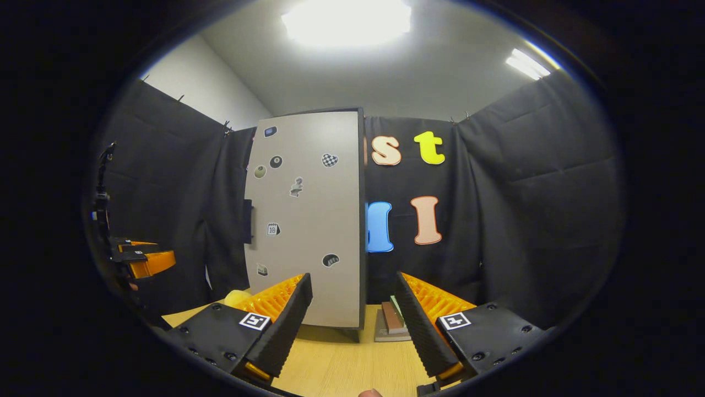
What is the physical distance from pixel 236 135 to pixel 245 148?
23.7 cm

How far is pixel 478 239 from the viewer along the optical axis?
80.2cm

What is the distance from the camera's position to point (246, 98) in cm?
164.5

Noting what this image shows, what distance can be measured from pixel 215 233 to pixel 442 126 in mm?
1786

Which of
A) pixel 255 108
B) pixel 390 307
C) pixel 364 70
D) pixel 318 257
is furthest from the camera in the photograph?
pixel 255 108

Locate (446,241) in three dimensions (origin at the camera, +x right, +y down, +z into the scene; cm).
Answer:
(53.9, 25.8, 89.2)

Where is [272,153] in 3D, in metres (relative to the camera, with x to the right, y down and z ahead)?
(-0.228, -0.155, 0.436)

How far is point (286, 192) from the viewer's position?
1.344 ft

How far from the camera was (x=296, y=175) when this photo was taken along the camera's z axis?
413 millimetres

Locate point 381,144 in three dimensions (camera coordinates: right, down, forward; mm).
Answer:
(175, -416, 1051)

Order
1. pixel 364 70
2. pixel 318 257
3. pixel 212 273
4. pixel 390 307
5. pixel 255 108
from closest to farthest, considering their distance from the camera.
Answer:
pixel 318 257, pixel 390 307, pixel 212 273, pixel 364 70, pixel 255 108

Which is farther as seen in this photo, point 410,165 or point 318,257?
point 410,165

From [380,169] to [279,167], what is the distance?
0.696 metres

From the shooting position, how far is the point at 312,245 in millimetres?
379

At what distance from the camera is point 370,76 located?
5.254 feet

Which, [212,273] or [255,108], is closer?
[212,273]

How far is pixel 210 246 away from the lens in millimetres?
827

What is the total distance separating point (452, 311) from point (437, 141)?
121.0 cm

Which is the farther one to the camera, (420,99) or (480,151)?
(420,99)

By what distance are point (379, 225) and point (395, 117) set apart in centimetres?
88.4

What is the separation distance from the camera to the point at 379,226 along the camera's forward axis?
0.928 meters

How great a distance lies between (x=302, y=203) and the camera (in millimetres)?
398

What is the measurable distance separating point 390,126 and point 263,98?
2189mm
